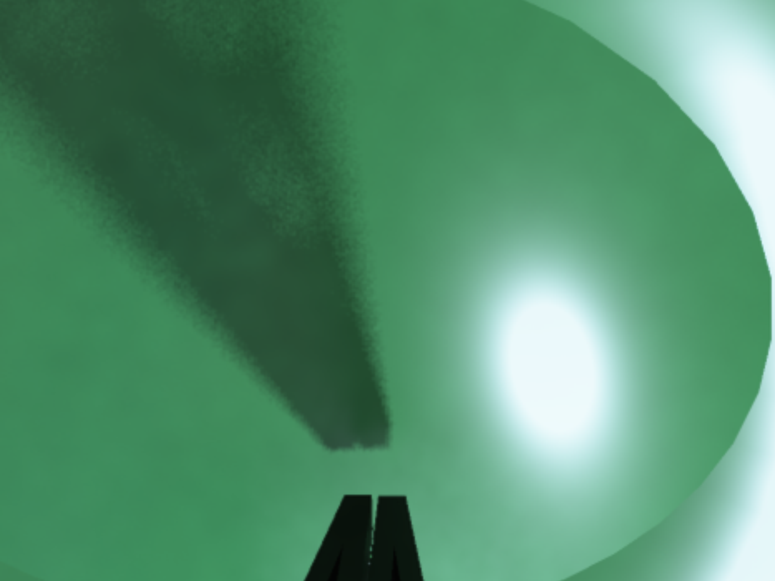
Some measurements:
Relative to my fingers, the plate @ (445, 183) is on my right.
Measured along the approach axis, the fingertips are short of point (445, 528) by 0.012 meters.
In camera coordinates, the plate has a depth of 0.095 meters.
